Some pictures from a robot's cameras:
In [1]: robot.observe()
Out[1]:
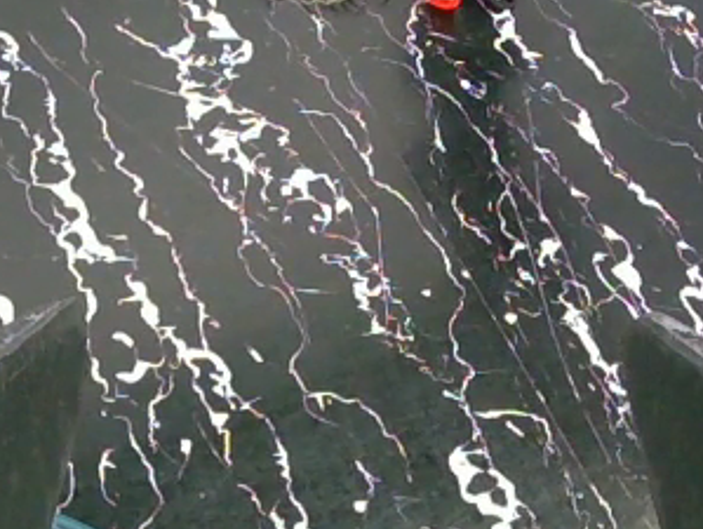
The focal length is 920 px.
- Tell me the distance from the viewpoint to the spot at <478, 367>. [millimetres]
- 497 mm
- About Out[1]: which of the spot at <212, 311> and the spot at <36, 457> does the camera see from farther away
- the spot at <212, 311>
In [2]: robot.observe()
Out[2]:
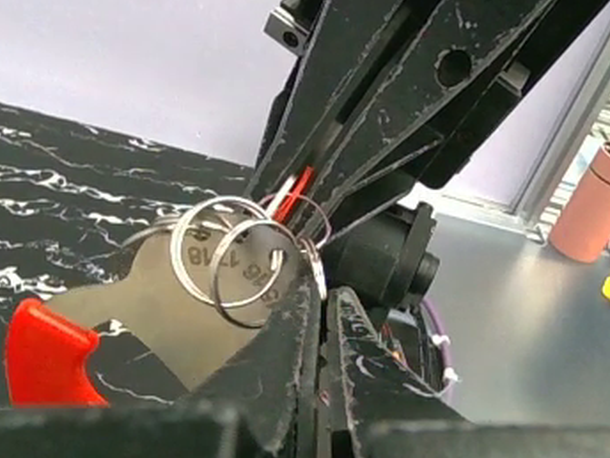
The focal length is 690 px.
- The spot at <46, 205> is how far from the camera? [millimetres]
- 630 mm
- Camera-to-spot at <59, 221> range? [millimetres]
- 616 mm
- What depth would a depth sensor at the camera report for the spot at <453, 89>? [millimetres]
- 162 mm
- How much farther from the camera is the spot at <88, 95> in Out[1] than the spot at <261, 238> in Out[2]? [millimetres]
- 399 mm
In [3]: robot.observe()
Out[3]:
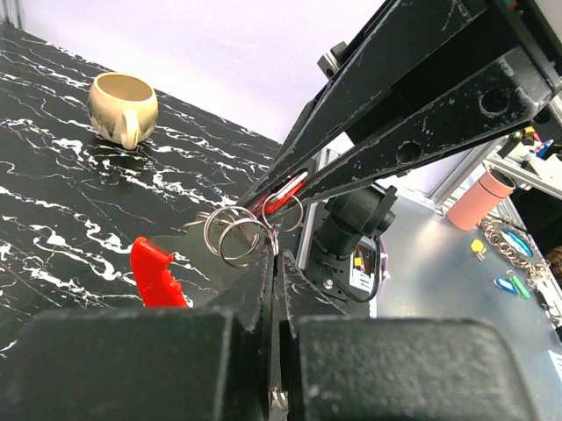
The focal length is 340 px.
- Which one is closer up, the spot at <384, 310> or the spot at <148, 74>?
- the spot at <384, 310>
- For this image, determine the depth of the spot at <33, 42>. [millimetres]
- 677 mm
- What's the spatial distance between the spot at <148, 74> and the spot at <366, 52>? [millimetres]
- 748 mm
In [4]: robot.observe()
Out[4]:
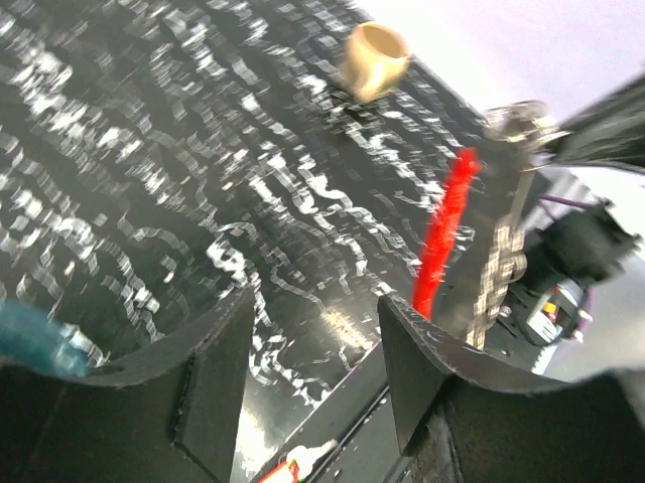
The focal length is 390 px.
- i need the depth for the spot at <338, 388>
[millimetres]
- 402 mm
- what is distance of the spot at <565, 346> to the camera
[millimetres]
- 523 mm
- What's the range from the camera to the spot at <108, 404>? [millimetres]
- 51 mm
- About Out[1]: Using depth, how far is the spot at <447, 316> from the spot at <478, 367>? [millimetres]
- 34 mm
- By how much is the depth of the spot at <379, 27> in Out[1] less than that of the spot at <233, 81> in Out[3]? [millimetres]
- 101 mm
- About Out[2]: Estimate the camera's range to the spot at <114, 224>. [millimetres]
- 633 mm
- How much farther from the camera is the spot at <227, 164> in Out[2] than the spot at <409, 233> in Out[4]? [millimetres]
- 239 mm
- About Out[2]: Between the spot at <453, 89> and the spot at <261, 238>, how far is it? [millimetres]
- 58 mm
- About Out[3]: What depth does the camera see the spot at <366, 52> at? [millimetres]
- 122 mm
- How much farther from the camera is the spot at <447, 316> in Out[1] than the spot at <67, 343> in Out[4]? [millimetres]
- 239 mm
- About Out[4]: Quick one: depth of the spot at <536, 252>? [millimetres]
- 511 mm
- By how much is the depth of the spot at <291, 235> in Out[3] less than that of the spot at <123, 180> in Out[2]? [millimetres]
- 132 mm
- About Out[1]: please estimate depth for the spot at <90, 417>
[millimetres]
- 462 mm
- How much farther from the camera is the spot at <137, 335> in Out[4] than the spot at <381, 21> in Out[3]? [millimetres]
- 246 mm
